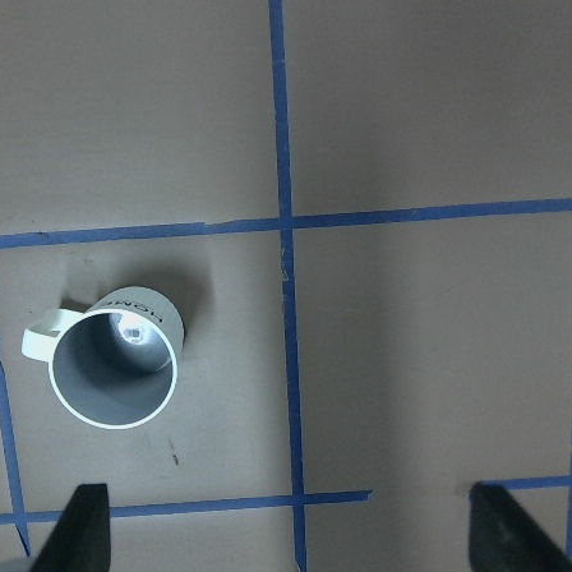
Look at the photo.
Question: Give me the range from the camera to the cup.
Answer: It's 0.479 m away.

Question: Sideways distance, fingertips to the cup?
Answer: From here, 0.119 m to the left.

